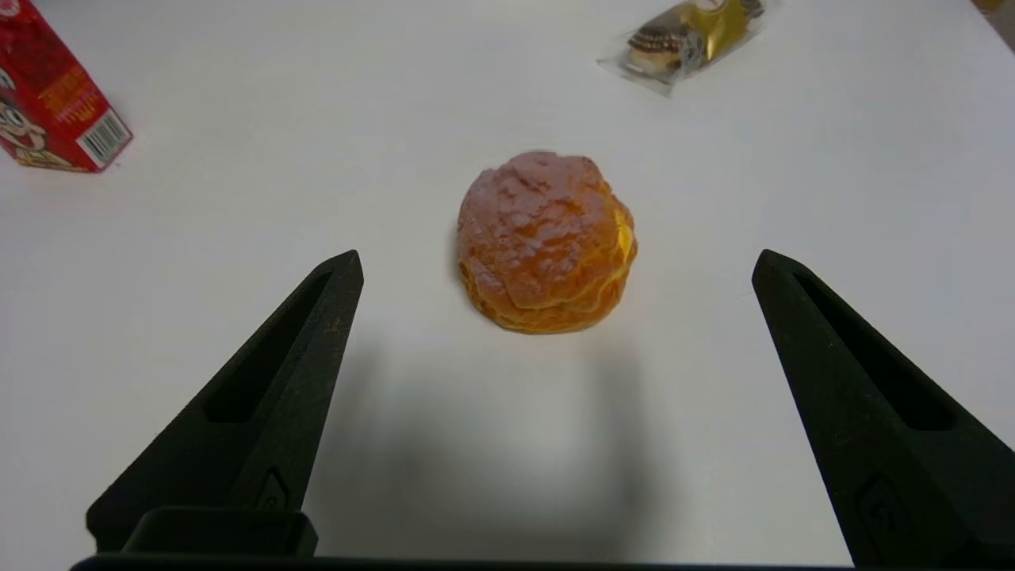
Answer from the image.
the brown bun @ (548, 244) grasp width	3 in
